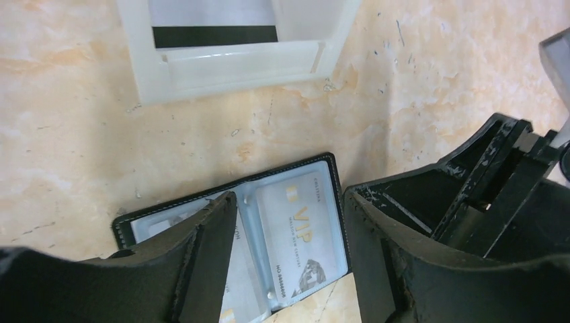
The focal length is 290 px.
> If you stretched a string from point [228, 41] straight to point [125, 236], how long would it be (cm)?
As the crow flies, point [228, 41] to point [125, 236] is 13.9 cm.
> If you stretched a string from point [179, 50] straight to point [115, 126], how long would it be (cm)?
As the crow flies, point [179, 50] to point [115, 126] is 6.5 cm.
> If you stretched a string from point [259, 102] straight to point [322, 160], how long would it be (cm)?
As the crow flies, point [259, 102] to point [322, 160] is 6.5 cm.
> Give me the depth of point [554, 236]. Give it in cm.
The image puts point [554, 236] at a depth of 13.5 cm.
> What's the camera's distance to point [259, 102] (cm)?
Point [259, 102] is at a depth of 20.9 cm.
